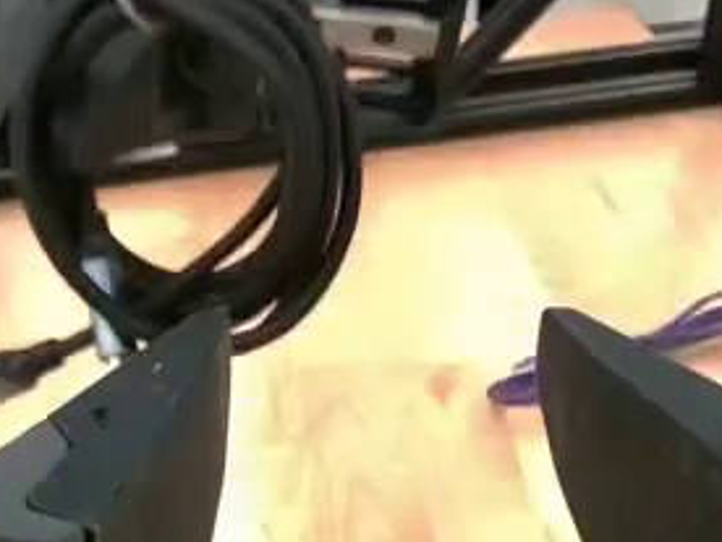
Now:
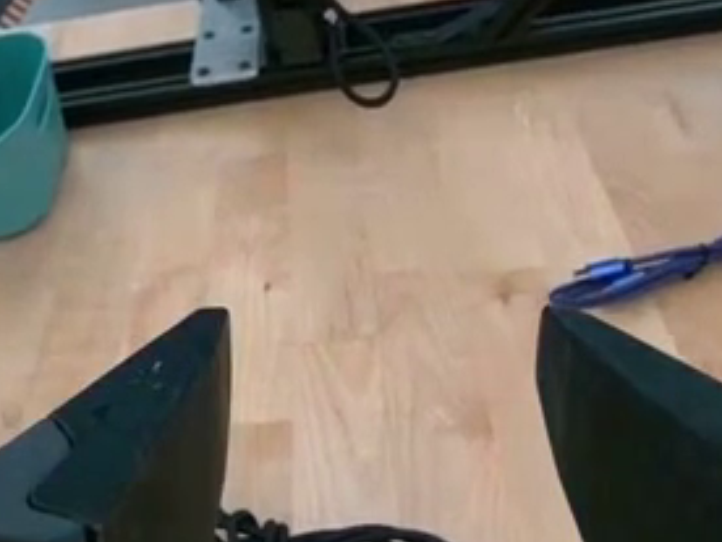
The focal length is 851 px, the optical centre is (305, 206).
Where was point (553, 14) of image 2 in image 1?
[479, 96]
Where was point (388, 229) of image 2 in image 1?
[316, 318]
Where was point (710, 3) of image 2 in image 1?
[631, 89]
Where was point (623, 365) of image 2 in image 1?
on the gripper
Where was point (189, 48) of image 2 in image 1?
hidden
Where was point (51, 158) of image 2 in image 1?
out of view
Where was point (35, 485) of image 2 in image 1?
on the gripper
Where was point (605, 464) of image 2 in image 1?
on the gripper
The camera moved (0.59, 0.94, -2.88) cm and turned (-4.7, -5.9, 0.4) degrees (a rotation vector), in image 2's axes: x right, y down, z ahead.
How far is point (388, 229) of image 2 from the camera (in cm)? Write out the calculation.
Match in image 1: (316, 318)
Lens distortion: small
Without the rotation = (316, 318) rotated by (4.7, 5.9, -0.4) degrees = (404, 248)
Parallax in y = 248 − 229 = 19 px
Pixels from centre = 248 − 206 = 42 px
Depth = (focal length × move down − pixels from centre × move ahead) / parallax = (851 × 0.94 − 42 × (-2.88)) / 19 = (799.94 − (-120.96)) / 19 = 920.9 / 19 = 48.5 cm
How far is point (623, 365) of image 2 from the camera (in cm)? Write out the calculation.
Match in image 1: it moves with the camera, so can't triangulate
Depth ≈ 8.6 cm
